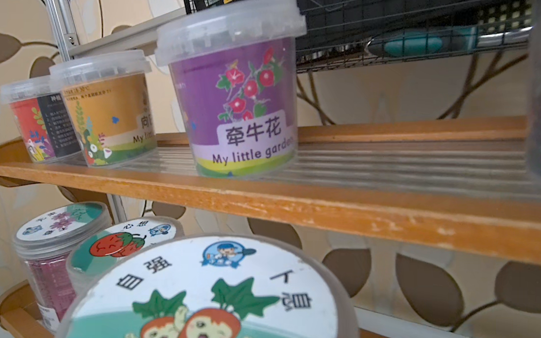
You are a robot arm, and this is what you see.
Question: Checking: how far is the purple tub at (235,103) from my camera right now?
Answer: 14.2 cm.

Question: Which has the larger depth value, the seed container at (199,328) or pixel (260,136)?
Answer: Pixel (260,136).

Question: how far away is pixel (340,290) from the camera in this shot
Answer: 9.6 cm.

Question: What's the 3D distance the seed container at (199,328) to the purple tub at (235,103)?
Answer: 8.9 cm.

Question: Which is further into the scene, pixel (124,278) or pixel (411,260)?
Answer: Pixel (411,260).

